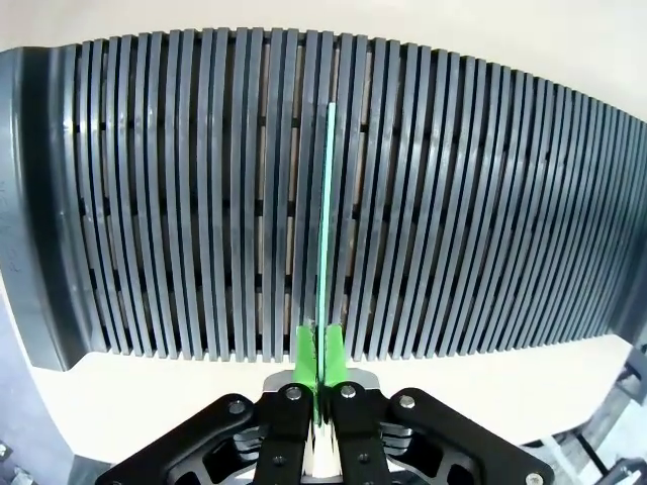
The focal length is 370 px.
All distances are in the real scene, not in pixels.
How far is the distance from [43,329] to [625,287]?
40.8 centimetres

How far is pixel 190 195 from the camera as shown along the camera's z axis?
166 mm

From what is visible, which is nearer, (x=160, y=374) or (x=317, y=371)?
(x=317, y=371)

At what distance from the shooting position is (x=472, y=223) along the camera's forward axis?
0.19m

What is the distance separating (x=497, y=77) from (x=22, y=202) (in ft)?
0.81

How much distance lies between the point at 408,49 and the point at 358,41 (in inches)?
0.97

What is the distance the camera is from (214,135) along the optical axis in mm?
157

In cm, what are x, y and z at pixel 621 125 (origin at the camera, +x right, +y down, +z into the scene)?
(19.9, -8.2, 17.5)

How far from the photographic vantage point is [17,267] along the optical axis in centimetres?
14.2

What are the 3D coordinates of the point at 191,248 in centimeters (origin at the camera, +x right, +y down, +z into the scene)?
(-6.6, 0.0, 17.5)

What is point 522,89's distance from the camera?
163 millimetres

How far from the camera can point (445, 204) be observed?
18.6 centimetres

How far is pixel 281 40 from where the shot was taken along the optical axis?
14.4 centimetres

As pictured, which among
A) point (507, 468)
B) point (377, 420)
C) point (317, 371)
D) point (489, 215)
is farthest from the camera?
point (489, 215)

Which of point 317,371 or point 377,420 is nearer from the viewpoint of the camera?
point 377,420

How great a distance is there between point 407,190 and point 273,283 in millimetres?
84

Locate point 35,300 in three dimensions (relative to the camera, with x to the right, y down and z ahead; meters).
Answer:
(-0.151, 0.028, 0.150)

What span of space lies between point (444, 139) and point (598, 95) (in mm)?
147

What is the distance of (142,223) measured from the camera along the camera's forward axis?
0.546 ft

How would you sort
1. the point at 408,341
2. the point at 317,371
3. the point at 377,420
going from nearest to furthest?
the point at 377,420 → the point at 317,371 → the point at 408,341

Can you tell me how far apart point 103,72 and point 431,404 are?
0.19m

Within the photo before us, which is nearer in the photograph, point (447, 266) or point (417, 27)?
point (417, 27)

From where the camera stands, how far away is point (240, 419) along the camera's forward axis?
0.09m
